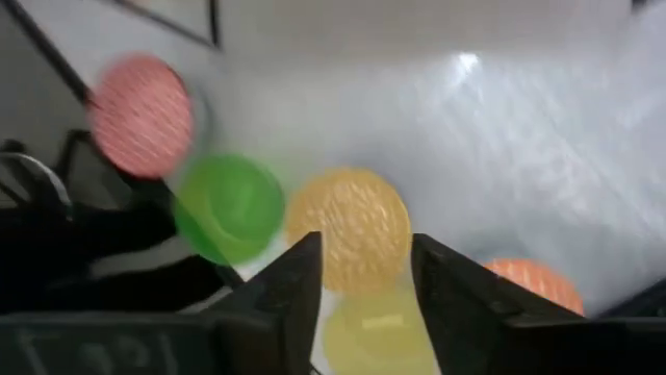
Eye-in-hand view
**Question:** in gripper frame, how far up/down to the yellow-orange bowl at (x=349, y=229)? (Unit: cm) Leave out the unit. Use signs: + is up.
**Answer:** -9.0

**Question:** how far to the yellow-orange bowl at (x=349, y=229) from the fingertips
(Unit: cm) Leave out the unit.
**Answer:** 20.6

